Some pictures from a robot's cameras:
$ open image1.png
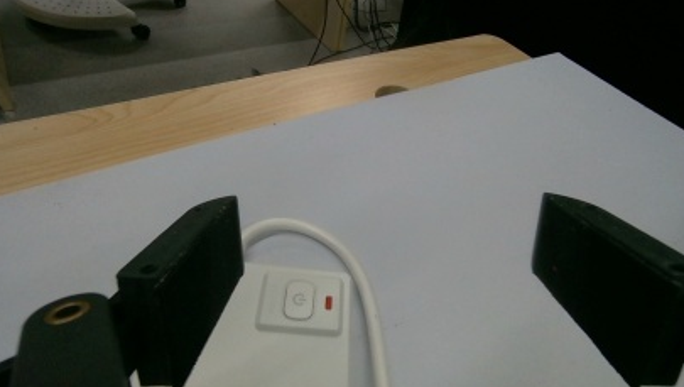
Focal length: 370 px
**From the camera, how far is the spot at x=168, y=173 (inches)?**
9.6 inches.

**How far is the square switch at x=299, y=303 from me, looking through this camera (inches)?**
6.6 inches.

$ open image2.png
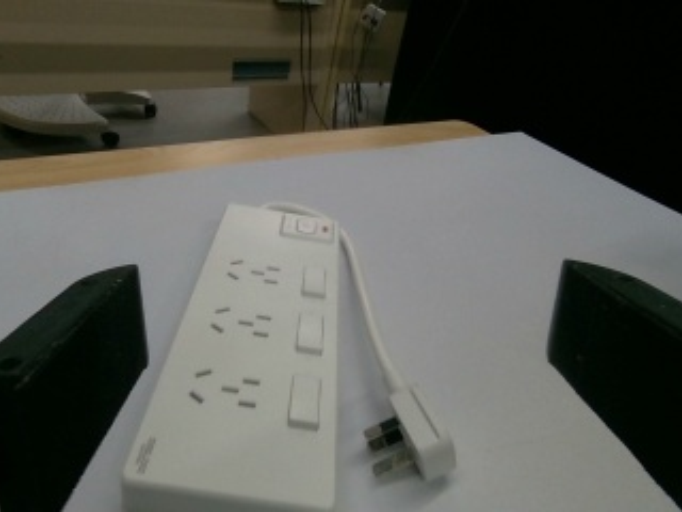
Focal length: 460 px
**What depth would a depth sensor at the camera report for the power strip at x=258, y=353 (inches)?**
9.3 inches.

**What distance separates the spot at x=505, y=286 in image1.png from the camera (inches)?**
8.7 inches.

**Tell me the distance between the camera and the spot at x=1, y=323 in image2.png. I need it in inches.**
9.6 inches.

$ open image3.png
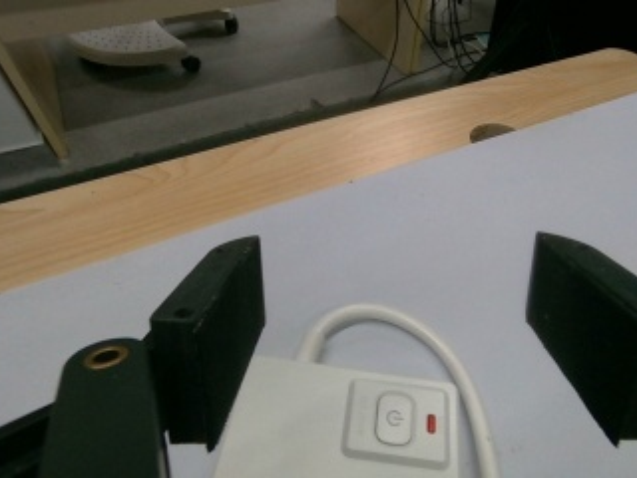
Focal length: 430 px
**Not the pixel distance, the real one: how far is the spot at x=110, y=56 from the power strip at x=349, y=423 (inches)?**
67.0 inches.

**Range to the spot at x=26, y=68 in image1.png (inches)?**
50.4 inches.

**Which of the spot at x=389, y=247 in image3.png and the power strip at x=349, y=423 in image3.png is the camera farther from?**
The spot at x=389, y=247 in image3.png.

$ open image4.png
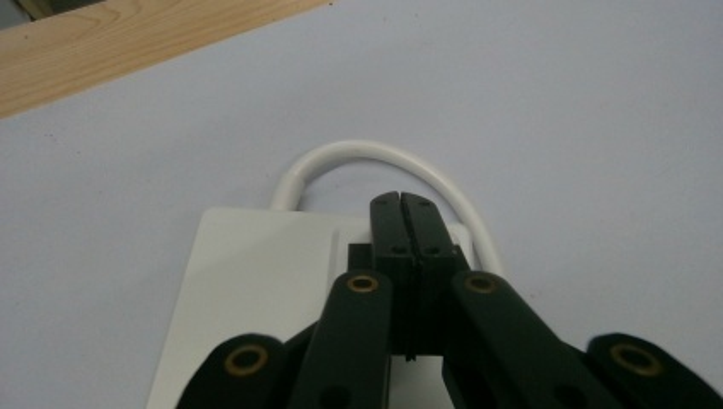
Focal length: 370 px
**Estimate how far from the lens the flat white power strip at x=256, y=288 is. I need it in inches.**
4.2 inches.

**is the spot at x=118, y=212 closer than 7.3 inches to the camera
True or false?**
True.

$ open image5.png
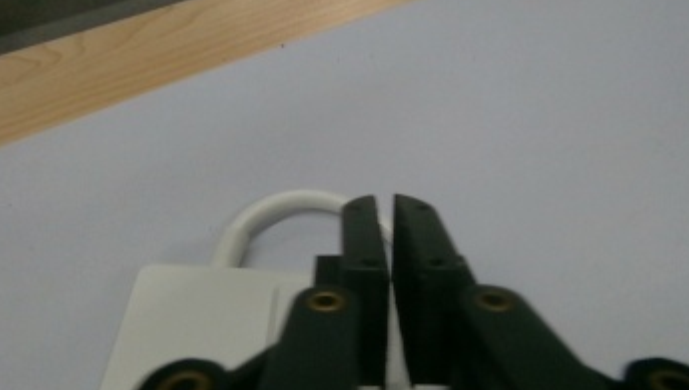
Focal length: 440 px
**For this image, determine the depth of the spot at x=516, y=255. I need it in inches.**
6.5 inches.

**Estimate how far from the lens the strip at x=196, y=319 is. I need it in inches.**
4.8 inches.

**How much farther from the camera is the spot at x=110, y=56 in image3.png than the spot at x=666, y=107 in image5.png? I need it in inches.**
52.0 inches.

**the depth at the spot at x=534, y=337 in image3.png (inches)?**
8.1 inches.

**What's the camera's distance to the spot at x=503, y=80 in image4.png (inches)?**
7.1 inches.

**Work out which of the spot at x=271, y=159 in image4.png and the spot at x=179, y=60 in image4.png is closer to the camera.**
The spot at x=271, y=159 in image4.png.

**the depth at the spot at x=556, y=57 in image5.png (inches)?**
9.2 inches.

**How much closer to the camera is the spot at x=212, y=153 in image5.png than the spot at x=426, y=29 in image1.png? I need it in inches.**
39.9 inches.

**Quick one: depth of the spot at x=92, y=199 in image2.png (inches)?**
13.9 inches.

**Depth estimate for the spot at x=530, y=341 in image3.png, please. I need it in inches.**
8.1 inches.

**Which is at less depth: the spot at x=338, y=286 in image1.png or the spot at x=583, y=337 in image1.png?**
The spot at x=338, y=286 in image1.png.

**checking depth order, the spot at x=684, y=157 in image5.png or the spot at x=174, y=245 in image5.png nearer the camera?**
The spot at x=174, y=245 in image5.png.

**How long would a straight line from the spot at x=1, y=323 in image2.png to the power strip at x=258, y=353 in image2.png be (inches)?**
5.9 inches.

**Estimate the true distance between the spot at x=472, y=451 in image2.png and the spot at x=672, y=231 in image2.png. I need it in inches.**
15.8 inches.

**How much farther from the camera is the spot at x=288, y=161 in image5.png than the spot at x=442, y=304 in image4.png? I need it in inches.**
4.4 inches.

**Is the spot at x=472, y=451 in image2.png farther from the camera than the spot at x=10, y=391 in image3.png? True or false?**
True.

